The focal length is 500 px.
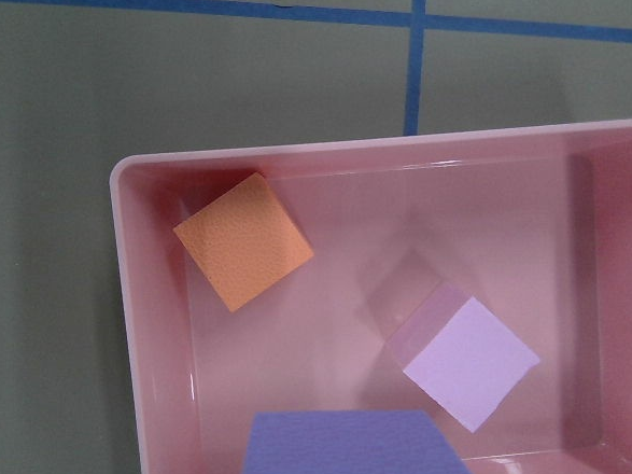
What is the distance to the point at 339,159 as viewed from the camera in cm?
30.6

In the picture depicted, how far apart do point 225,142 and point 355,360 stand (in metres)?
0.185

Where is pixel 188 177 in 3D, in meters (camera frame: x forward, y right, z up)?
(0.318, -0.081, 0.038)

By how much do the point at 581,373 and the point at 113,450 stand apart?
1.170ft

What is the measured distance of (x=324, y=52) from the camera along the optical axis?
357mm

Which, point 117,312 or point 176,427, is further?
point 117,312

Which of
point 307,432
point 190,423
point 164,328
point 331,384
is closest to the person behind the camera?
point 307,432

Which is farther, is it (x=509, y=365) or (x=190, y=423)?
(x=190, y=423)

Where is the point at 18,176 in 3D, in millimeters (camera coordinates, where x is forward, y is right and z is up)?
(357, -213, 44)

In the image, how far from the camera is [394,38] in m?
0.358

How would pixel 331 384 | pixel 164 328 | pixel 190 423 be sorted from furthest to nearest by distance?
pixel 331 384 → pixel 190 423 → pixel 164 328

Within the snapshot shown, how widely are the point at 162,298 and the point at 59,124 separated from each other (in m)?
0.154

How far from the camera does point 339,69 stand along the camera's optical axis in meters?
0.358

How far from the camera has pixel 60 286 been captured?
0.363m

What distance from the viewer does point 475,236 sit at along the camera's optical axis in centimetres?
36.6

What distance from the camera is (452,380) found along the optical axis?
309mm

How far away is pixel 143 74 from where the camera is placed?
0.355m

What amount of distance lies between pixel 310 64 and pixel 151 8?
11.8 cm

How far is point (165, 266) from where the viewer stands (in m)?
0.320

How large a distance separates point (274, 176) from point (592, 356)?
274mm

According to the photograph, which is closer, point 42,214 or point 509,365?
point 509,365

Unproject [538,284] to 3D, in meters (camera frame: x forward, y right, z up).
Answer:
(0.371, 0.165, -0.036)

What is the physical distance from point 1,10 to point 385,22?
0.271 metres
